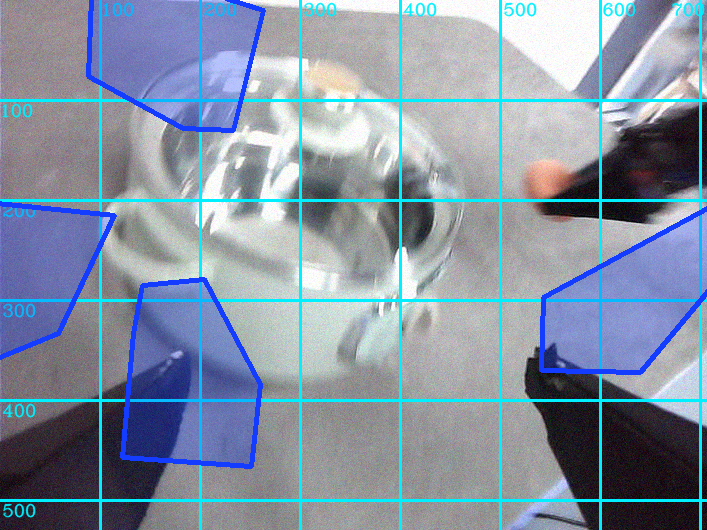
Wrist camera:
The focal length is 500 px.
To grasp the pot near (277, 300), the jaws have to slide left.
